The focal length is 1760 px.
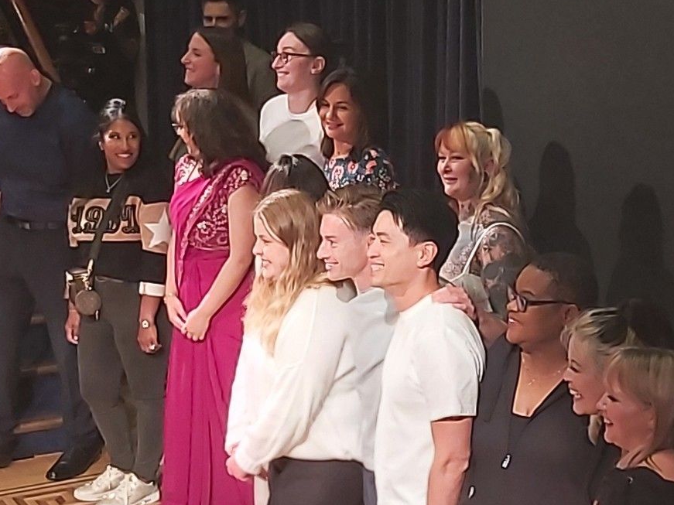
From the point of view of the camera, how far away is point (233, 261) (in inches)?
239

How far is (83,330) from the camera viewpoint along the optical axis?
6815 mm

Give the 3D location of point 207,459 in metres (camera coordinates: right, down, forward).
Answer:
(-0.47, 0.75, 6.40)

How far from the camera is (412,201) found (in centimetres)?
427

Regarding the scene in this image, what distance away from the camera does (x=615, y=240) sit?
5875mm

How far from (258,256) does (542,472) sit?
119 centimetres

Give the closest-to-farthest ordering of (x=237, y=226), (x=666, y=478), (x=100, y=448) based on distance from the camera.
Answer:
(x=666, y=478)
(x=237, y=226)
(x=100, y=448)

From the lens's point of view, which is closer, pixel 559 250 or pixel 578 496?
pixel 578 496

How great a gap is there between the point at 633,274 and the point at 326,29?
7.70ft

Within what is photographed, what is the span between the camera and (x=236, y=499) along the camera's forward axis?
6.50m

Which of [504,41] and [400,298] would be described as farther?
[504,41]

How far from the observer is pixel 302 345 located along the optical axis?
15.5 feet

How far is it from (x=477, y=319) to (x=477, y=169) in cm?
103

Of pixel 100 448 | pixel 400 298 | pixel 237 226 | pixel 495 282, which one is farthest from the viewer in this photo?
pixel 100 448

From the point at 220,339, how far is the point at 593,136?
1478mm

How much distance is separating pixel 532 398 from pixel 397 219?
1.77 ft

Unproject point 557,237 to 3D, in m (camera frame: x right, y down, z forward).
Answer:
(0.77, -0.05, 6.15)

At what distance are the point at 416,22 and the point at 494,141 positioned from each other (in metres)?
1.53

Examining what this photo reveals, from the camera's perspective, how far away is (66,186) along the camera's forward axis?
7056 mm

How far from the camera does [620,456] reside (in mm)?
3927

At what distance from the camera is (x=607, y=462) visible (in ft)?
13.4

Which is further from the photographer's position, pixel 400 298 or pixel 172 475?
pixel 172 475

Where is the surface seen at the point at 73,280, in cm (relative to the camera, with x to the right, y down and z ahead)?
(-101, 11, 684)
